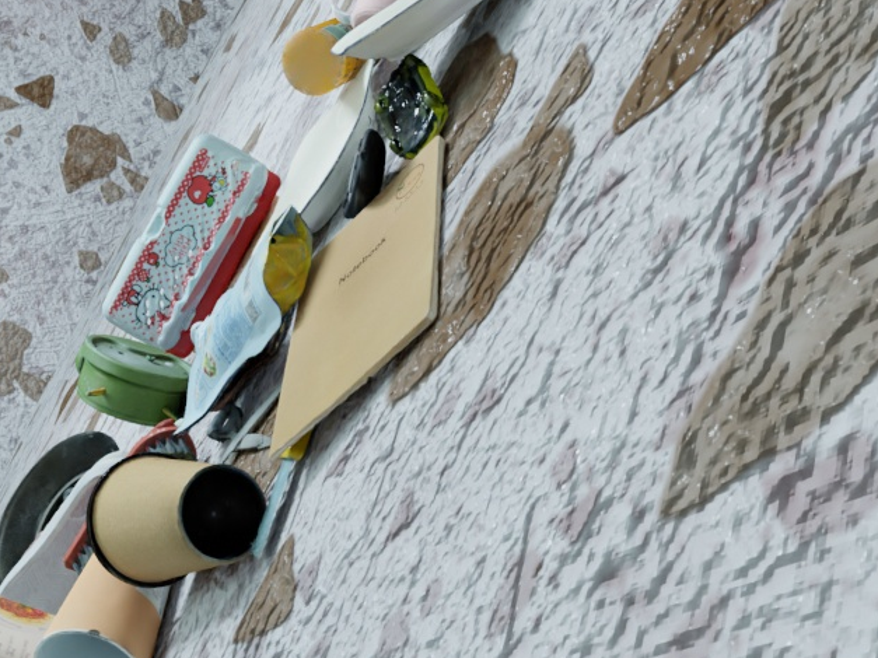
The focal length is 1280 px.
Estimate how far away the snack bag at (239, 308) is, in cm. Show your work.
Opposite edges: (311, 237), (177, 421)
True size parallel to the image plane ~ 17.1 cm
Size in the image = sqrt((311 - 177)**2 + (421 - 237)**2) = 228 px
Depth = focal length * true size / size in the image = 1280 * 17.1 / 228 = 96.0 cm
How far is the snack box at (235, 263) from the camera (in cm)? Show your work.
Opposite edges: (279, 180), (193, 329)
True size parallel to the image plane ~ 16.8 cm
Size in the image = sqrt((279 - 193)**2 + (329 - 180)**2) = 172 px
Depth = focal length * true size / size in the image = 1280 * 16.8 / 172 = 125.0 cm
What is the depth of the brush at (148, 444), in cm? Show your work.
Opposite edges: (63, 561), (192, 440)
True size parallel to the image plane ~ 14.5 cm
Size in the image = sqrt((192 - 63)**2 + (561 - 440)**2) = 177 px
Depth = focal length * true size / size in the image = 1280 * 14.5 / 177 = 104.9 cm
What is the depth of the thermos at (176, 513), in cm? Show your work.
Opposite edges: (87, 514), (264, 514)
True size parallel to the image plane ~ 11.6 cm
Size in the image = 264 - 87 = 177 px
Depth = focal length * true size / size in the image = 1280 * 11.6 / 177 = 83.9 cm
